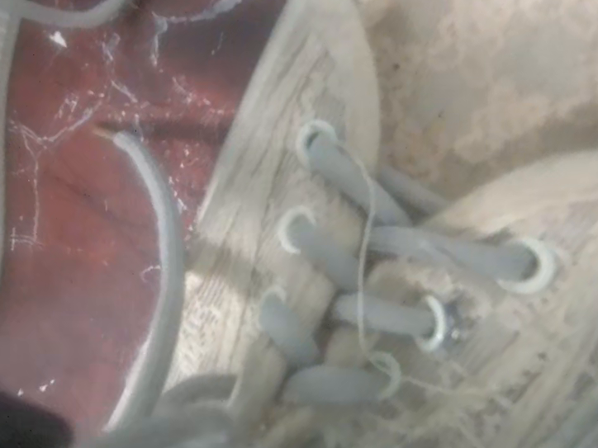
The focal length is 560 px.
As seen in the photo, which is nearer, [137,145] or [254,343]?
[254,343]

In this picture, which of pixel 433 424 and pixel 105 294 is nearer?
pixel 433 424

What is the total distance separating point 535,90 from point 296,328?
0.06m

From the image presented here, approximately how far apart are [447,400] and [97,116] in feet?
0.51

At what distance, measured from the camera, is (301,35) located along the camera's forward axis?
4.40 inches

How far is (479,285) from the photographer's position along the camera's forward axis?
0.10 m

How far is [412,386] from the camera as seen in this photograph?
0.10m

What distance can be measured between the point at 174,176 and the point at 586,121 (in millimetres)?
123

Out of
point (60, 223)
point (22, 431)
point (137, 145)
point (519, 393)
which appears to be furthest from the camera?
point (60, 223)

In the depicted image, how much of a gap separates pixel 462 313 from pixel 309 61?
0.170ft

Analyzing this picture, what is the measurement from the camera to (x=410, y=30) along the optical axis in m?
0.11

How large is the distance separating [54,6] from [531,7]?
0.18 metres

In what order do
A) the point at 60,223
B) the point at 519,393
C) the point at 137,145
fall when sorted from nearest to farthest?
1. the point at 519,393
2. the point at 137,145
3. the point at 60,223

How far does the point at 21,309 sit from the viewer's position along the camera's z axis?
0.22 m

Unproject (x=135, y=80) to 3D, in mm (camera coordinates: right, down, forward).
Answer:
(-58, -47, 191)

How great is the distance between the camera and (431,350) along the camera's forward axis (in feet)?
0.32

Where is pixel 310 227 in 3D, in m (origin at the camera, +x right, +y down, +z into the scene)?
(0.002, 0.001, 0.107)

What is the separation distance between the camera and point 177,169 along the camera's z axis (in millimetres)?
184

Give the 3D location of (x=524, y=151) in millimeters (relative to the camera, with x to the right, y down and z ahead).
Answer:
(40, -12, 108)

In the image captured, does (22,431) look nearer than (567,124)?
Yes

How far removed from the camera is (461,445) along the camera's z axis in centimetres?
10.0

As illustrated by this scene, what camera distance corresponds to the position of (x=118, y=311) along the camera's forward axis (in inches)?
7.75
